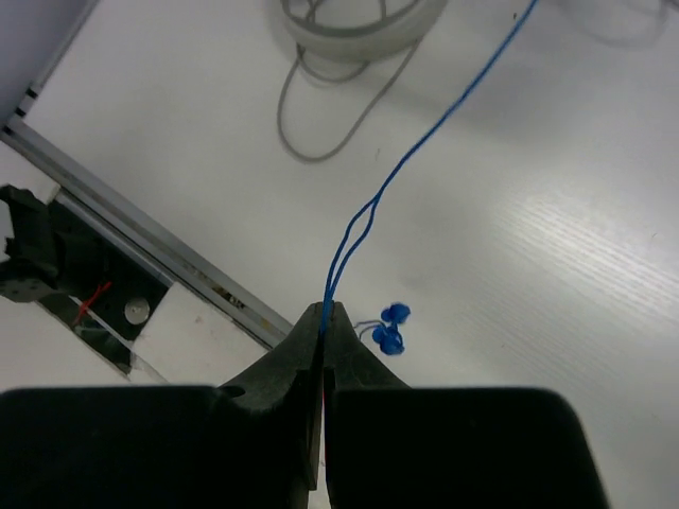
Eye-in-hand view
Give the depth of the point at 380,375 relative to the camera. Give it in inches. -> 3.2
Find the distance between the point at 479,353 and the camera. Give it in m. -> 0.366
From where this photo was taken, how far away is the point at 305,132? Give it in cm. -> 43.7
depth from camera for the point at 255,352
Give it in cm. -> 41.2
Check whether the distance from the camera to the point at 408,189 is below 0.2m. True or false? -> false
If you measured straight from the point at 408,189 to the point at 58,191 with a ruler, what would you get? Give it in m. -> 0.421
